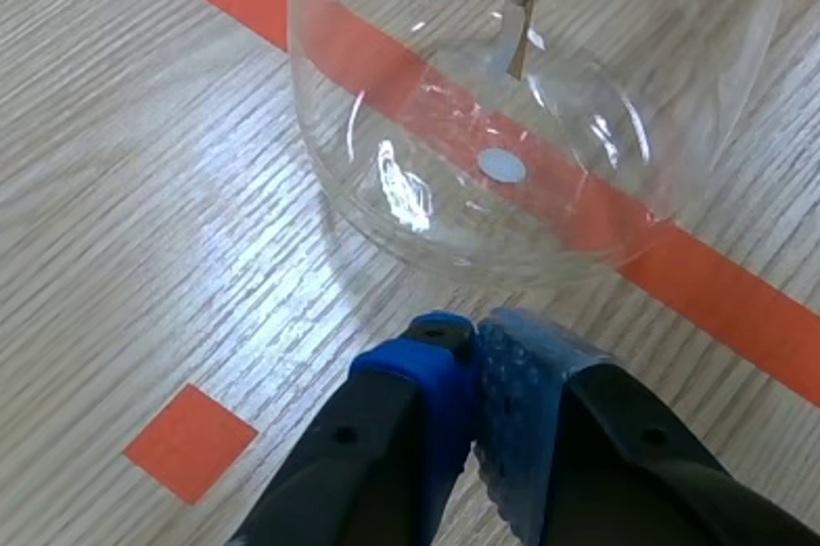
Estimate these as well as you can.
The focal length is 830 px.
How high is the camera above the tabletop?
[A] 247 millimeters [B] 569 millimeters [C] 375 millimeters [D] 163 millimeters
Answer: D
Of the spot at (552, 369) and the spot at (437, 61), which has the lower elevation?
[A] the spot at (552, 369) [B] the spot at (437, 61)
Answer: B
